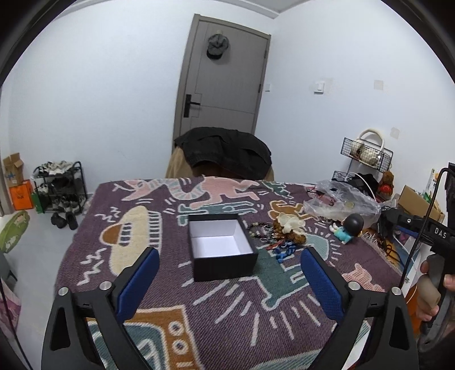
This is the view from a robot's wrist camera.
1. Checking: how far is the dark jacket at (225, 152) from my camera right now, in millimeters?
810
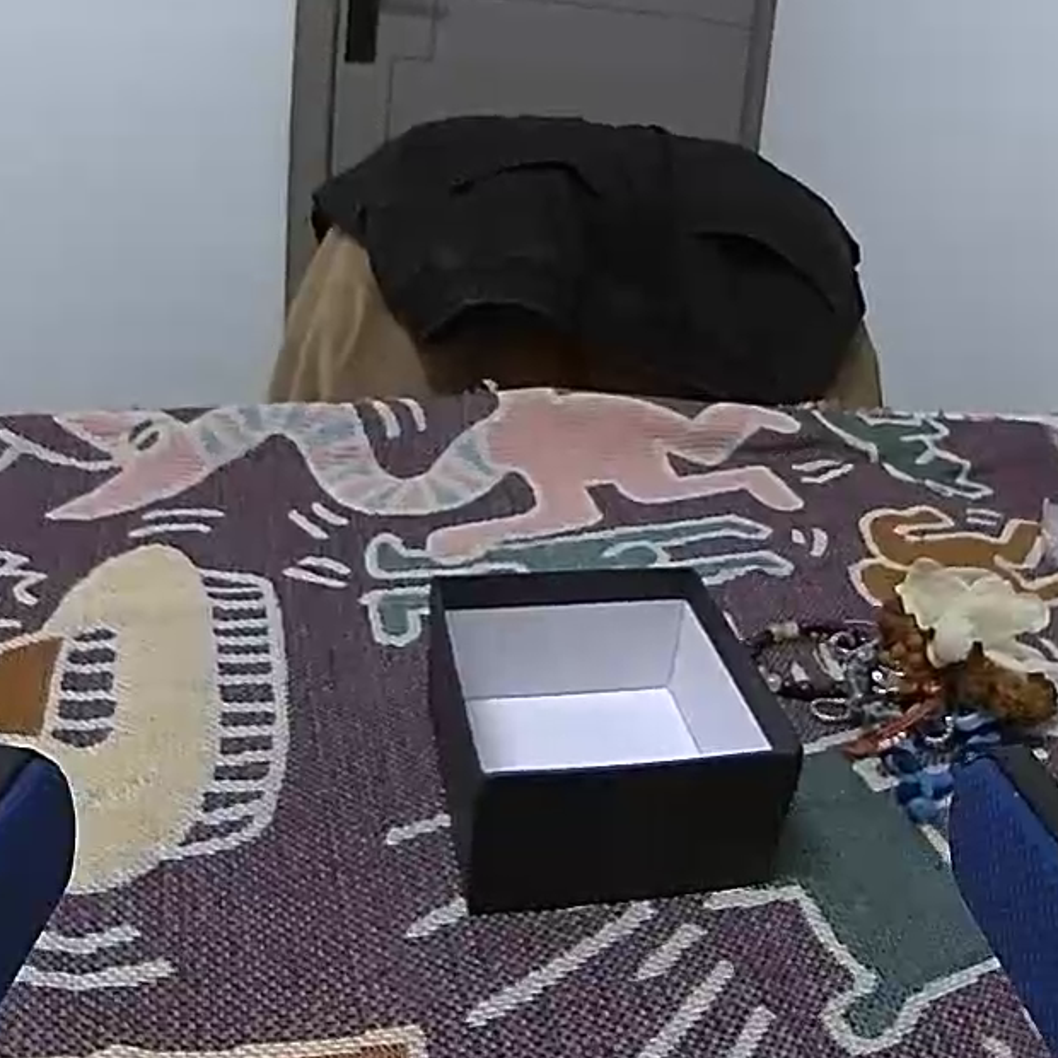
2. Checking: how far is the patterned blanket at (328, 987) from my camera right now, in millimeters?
275
